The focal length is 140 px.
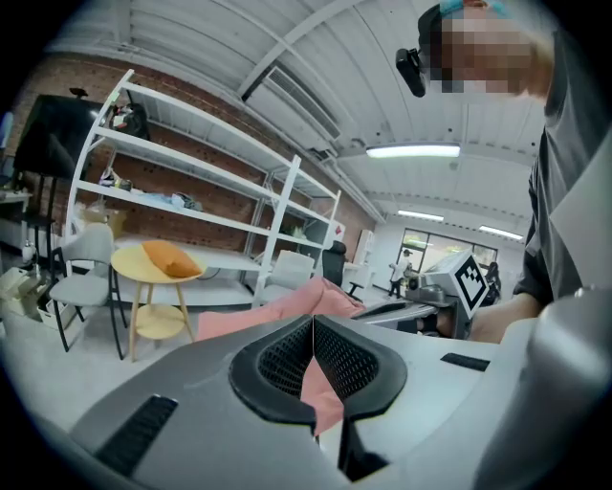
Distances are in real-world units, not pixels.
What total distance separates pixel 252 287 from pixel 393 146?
2.790m

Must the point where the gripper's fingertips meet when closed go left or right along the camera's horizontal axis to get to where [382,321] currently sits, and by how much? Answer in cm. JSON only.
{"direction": "right", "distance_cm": 7.1}

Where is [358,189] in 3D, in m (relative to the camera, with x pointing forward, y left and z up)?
(3.293, -1.132, 1.316)

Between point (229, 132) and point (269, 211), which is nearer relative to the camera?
point (229, 132)

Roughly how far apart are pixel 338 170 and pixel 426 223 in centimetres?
432.5

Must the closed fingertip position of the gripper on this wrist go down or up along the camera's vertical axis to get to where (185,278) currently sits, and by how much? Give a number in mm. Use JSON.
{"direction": "down", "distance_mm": 128}

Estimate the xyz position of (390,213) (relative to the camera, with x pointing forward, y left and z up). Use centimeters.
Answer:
(539.0, -321.6, 119.3)

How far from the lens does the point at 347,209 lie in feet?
13.444

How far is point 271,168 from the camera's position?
1962mm

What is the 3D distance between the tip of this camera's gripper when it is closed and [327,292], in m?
0.745

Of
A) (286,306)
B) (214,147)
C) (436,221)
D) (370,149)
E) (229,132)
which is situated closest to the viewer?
(286,306)

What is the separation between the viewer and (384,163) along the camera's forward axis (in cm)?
255.9

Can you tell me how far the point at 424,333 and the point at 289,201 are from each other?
71.08 inches

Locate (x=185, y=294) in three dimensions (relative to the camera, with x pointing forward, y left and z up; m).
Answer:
(1.208, 1.349, -0.546)

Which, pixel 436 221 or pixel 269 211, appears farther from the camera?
pixel 436 221

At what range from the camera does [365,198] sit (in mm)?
3674

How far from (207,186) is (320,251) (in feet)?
6.509

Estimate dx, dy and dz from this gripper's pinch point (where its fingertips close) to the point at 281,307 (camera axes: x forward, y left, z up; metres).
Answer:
(0.657, 0.176, -0.311)

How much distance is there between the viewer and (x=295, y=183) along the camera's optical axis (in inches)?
90.31

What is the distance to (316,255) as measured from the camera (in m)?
2.561

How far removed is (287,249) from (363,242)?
3.074 meters

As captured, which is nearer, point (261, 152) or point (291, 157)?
point (261, 152)

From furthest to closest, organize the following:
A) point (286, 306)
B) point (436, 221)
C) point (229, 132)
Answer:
point (436, 221) → point (229, 132) → point (286, 306)

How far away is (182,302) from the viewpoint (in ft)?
2.400

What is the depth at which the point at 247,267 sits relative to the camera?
153.8cm

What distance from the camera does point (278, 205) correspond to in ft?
5.442

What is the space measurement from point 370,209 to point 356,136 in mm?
2781
